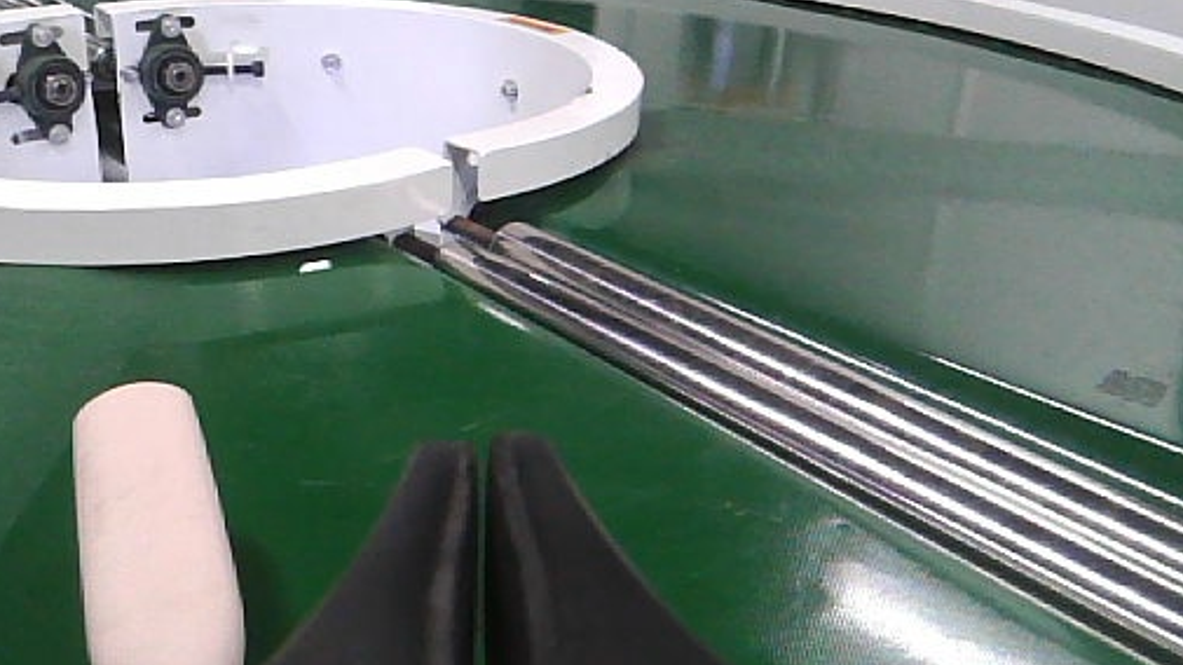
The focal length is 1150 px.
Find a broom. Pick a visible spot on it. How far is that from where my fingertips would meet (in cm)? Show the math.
Where the fingertips would meet: pixel (475, 521), depth ≈ 12.0 cm
Broom: pixel (158, 565), depth ≈ 30.0 cm
Forward = object depth - fingertip depth = 30.0 - 12.0 = 18.0 cm
Right of the fingertips ≈ -8.2 cm
Down from the fingertips ≈ 5.6 cm
Distance = sqrt(forward^2 + right^2 + down^2) = sqrt(18.0^2 + (-8.2)^2 + 5.6^2) = 20.6 cm
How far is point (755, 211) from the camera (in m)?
0.742
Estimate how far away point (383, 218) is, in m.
0.655
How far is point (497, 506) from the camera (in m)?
0.106
